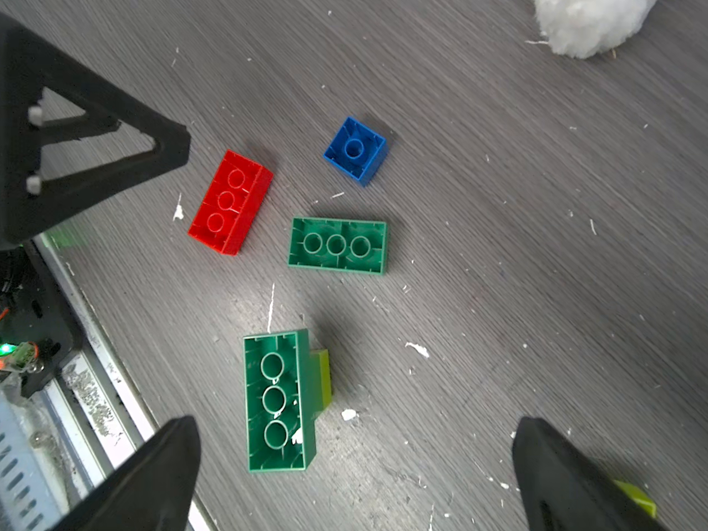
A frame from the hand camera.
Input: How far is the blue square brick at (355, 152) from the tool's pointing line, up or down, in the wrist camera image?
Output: 1.4 centimetres up
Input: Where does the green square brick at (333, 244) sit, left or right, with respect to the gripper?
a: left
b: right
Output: a: left
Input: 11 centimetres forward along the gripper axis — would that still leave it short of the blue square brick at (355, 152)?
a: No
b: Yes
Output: b: Yes
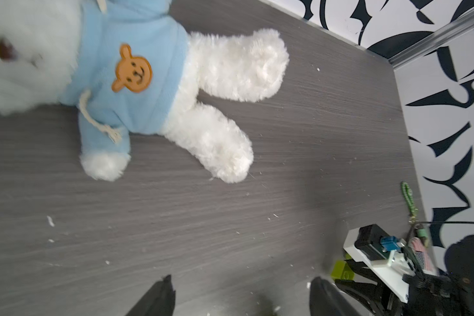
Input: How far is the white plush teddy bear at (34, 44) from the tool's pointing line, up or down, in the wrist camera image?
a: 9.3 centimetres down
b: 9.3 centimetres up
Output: b: 9.3 centimetres up
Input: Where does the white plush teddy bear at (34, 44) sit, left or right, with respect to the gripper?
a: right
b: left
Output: b: left
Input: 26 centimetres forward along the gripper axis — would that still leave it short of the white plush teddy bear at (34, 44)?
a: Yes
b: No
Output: b: No
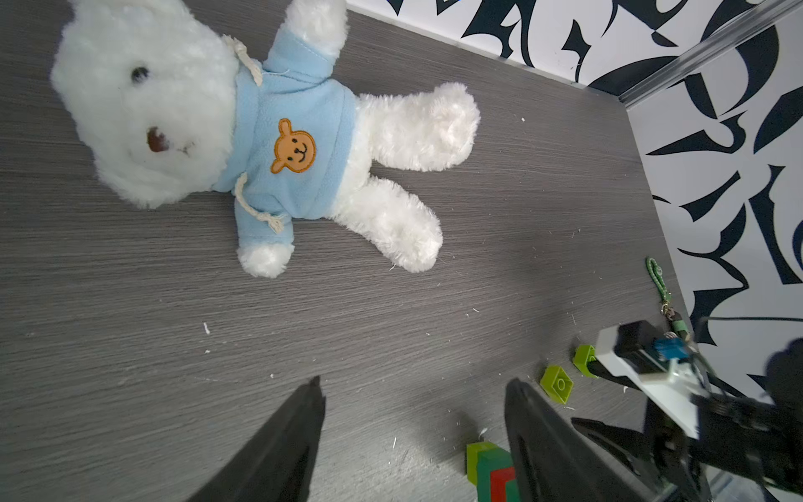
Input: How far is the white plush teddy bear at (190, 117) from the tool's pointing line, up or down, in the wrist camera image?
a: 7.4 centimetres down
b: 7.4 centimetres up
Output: b: 7.4 centimetres up
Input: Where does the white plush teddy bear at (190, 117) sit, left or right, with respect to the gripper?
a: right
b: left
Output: b: left
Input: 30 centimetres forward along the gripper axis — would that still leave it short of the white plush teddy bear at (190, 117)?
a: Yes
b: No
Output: b: No
